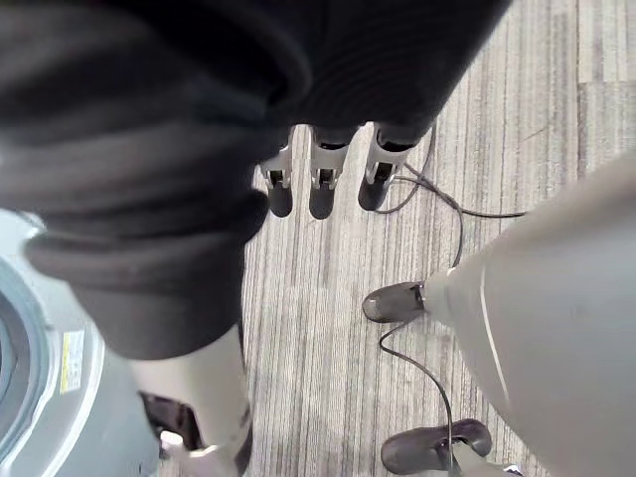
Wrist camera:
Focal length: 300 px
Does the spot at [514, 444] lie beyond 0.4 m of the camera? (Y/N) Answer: Y
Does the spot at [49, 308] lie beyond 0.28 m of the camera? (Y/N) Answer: Y
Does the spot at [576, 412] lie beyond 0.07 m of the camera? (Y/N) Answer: Y
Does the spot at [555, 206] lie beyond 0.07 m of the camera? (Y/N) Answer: Y
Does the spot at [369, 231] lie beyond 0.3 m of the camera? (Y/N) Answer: Y
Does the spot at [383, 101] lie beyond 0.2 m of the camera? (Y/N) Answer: N
